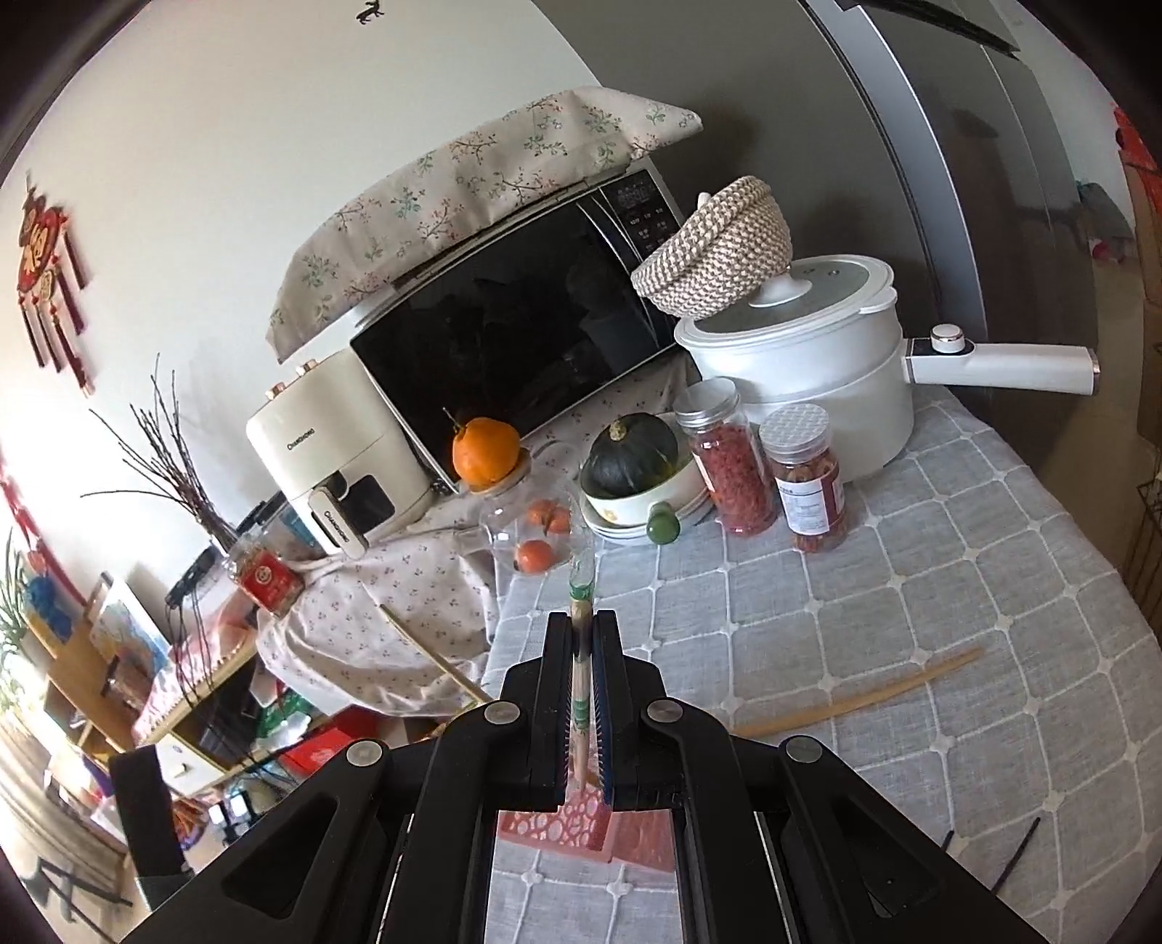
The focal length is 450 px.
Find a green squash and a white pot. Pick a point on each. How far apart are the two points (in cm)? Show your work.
Green squash: at (635, 454), depth ≈ 45.1 cm
White pot: at (817, 335), depth ≈ 29.2 cm
Difference in the image plane ≈ 14.9 cm
Depth difference = 45.1 − 29.2 = 15.9 cm
Straight-line distance = √(difference in the image plane² + depth difference²) = √(14.9² + 15.9²) = 21.8 cm
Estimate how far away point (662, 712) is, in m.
0.077
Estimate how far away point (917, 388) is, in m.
0.412
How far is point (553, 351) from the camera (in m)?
0.545
